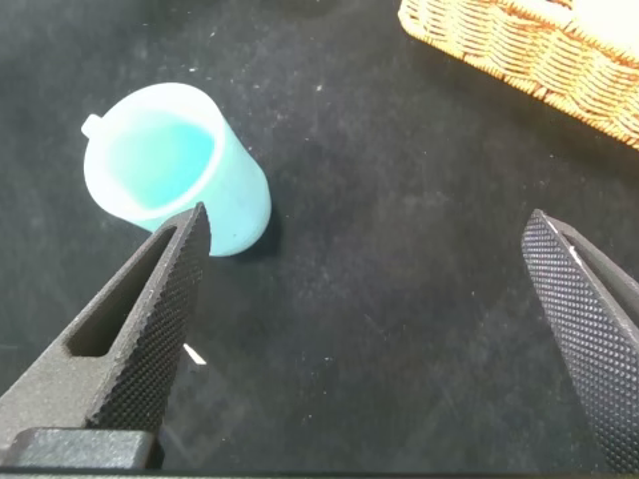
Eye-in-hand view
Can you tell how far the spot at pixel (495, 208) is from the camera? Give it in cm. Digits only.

26.4

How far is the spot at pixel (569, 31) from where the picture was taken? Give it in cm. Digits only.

22.2

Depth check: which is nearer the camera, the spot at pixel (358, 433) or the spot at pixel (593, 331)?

spot at pixel (593, 331)

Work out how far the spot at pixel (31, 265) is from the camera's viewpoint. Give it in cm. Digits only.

33.9

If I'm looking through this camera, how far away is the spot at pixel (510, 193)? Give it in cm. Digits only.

26.4

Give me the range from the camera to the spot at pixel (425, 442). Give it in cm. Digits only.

23.2

